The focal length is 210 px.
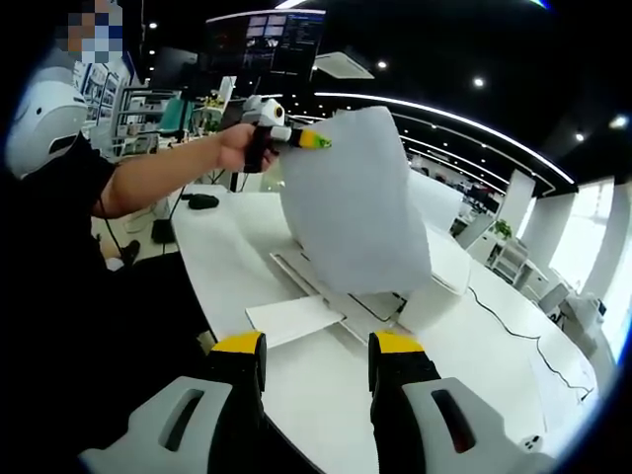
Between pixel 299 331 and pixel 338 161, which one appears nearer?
pixel 299 331

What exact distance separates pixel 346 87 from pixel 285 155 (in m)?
4.844

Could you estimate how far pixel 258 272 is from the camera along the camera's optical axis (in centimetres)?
38.6

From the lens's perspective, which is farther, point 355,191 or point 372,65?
point 372,65

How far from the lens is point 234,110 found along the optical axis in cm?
78.5

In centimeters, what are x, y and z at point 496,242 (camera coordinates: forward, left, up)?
(240.7, -286.2, -4.7)

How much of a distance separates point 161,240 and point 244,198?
1252 mm

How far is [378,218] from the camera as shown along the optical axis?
29.4cm

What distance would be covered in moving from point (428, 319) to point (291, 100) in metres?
5.997

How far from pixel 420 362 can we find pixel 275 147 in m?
0.379

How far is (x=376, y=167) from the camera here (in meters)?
0.297

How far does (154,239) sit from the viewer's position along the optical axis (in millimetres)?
1373

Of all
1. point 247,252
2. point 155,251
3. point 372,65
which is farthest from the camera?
point 372,65

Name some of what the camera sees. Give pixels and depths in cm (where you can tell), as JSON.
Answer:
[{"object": "thin cable", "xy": [494, 313]}, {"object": "white table", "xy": [493, 364]}, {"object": "printer", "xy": [434, 286], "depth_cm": 24.0}]

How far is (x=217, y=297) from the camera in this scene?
0.978 ft

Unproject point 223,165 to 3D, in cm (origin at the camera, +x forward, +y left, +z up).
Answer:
(33.6, 17.1, 13.6)

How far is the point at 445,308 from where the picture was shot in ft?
0.804

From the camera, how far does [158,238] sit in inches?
54.96
